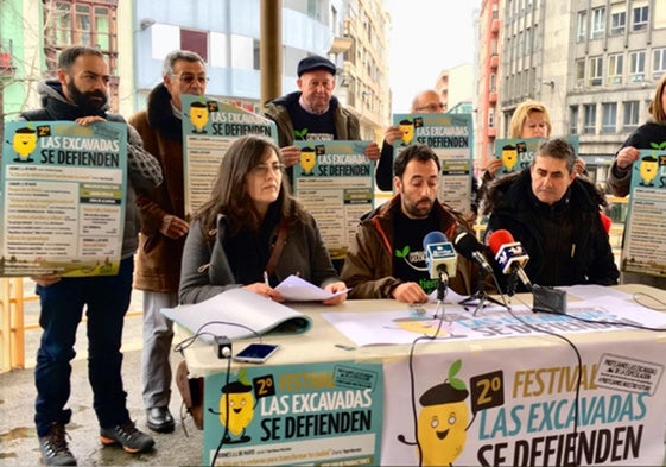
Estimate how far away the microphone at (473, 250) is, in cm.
191.1
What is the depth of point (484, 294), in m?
1.977
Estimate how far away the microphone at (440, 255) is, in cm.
178.4
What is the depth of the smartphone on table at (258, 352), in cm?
140.8
